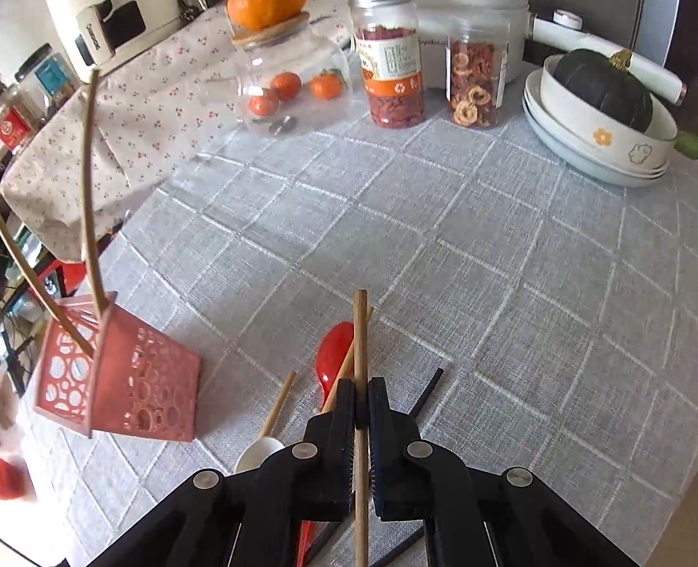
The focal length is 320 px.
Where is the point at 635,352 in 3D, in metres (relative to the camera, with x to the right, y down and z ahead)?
(0.199, 0.044, 0.152)

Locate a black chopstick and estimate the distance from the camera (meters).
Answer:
(426, 391), 0.175 meters

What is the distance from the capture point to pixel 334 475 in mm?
73

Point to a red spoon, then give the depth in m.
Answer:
[336,352], 0.188 m

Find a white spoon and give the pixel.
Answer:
[257,453]

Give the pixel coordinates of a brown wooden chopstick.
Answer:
[360,336]

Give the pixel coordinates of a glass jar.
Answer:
[288, 81]

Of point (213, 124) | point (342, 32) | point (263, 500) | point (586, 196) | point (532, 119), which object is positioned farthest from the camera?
point (213, 124)

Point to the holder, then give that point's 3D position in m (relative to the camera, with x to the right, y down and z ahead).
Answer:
(138, 383), at (-0.121, 0.054, 0.147)

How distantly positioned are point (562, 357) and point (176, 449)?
0.274 metres

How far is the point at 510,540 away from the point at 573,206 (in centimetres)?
25.7

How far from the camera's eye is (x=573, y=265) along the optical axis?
192 millimetres

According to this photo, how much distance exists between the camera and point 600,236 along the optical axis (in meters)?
0.197

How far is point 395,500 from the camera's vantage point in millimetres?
65

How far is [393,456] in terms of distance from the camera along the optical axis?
7.8cm

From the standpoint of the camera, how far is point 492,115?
0.265m

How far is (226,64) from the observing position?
0.428m

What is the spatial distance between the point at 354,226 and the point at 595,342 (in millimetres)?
196

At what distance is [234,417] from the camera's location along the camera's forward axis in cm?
19.1

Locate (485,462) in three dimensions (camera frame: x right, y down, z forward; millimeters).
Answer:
(77, 101, 149)

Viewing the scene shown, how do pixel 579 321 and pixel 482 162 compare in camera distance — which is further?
pixel 482 162

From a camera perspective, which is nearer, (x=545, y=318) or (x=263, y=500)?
(x=263, y=500)

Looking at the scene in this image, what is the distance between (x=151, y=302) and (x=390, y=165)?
0.247 meters
